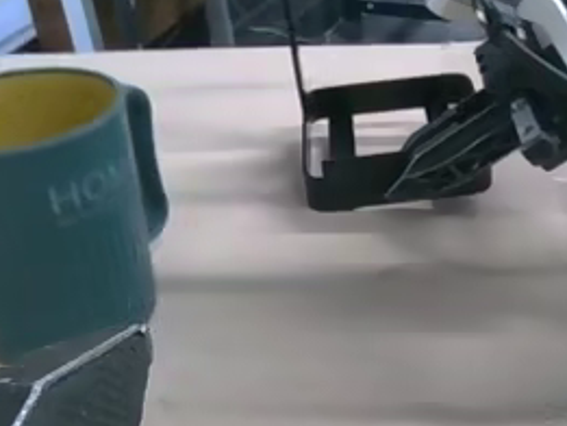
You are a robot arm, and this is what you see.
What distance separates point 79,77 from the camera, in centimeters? 34.2
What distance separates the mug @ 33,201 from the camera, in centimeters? 29.7
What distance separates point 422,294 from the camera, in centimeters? 35.5
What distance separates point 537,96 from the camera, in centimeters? 33.9
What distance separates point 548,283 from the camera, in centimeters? 35.5
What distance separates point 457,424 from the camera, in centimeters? 28.7
